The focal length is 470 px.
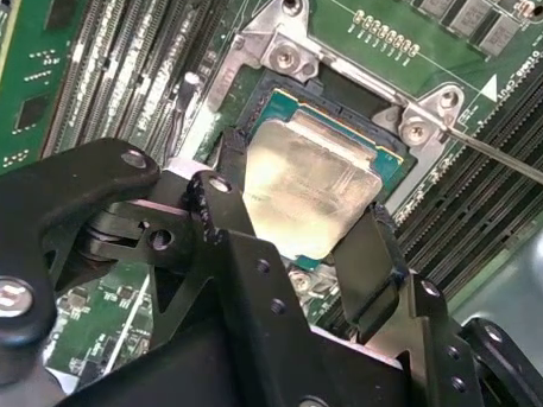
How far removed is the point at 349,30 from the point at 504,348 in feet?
0.305

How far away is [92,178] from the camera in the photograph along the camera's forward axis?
91mm

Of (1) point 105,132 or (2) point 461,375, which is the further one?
(1) point 105,132

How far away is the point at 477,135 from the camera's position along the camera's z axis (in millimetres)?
152

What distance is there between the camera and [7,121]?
122mm

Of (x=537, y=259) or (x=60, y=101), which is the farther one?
(x=537, y=259)

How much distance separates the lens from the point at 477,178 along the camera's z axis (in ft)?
0.522

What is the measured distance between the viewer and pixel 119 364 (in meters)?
0.211

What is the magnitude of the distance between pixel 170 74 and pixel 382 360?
100mm

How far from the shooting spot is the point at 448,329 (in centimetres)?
10.2

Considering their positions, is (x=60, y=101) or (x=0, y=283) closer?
(x=0, y=283)

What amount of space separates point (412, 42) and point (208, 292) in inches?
3.75

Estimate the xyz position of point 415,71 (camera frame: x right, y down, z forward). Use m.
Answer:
(0.043, -0.039, 0.142)

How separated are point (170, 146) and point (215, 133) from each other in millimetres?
16

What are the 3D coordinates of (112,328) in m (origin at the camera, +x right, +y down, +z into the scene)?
(-0.069, 0.054, 0.201)

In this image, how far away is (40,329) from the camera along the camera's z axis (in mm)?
59

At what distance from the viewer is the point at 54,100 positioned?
13.9cm
